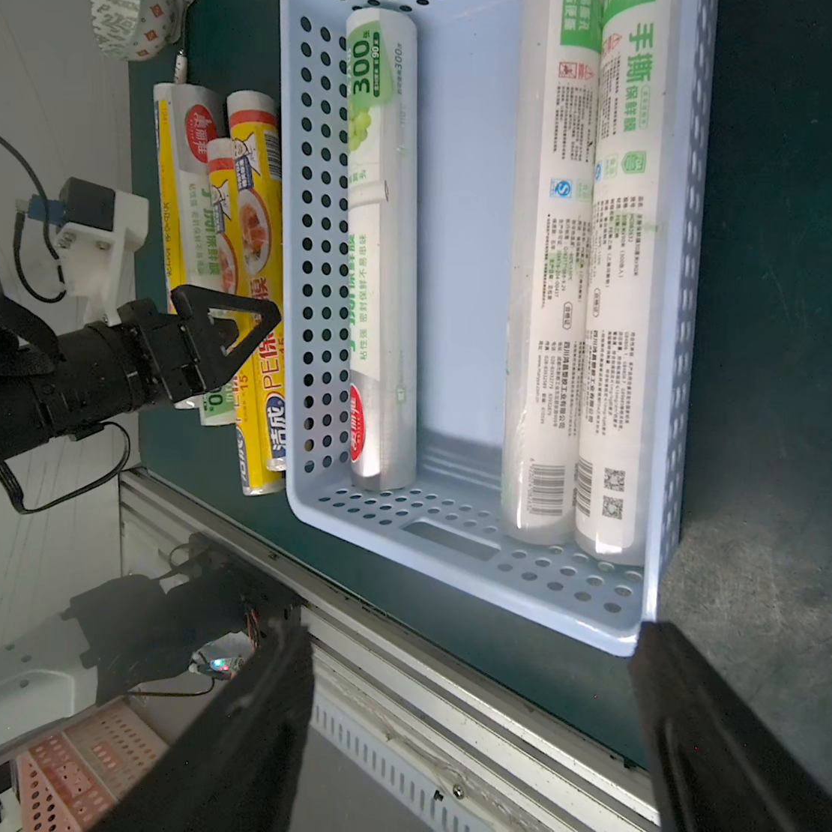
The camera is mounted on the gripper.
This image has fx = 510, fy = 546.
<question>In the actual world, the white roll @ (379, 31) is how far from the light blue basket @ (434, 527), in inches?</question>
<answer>12</answer>
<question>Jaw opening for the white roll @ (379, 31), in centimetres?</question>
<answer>5</answer>
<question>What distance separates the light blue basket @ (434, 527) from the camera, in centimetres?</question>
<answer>32</answer>
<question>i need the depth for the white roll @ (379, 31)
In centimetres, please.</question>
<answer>33</answer>
